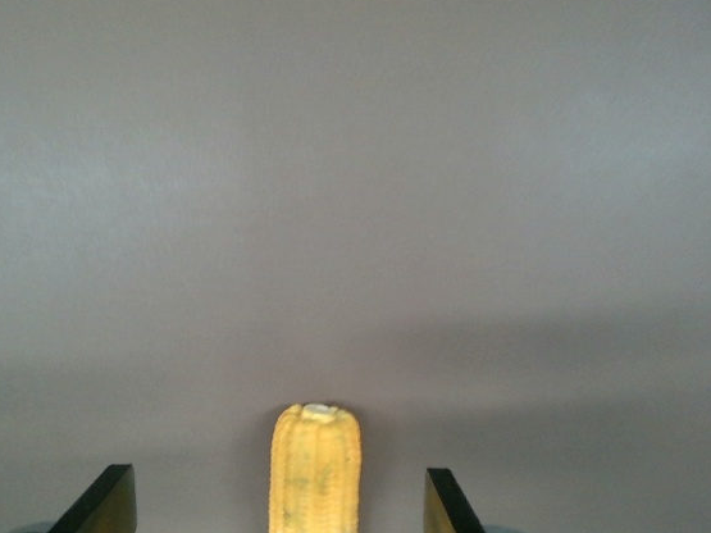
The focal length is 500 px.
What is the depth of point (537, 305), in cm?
29.0
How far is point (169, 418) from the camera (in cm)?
30.4
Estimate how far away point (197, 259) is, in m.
0.29
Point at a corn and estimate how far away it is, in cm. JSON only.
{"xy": [317, 504], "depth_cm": 25.9}
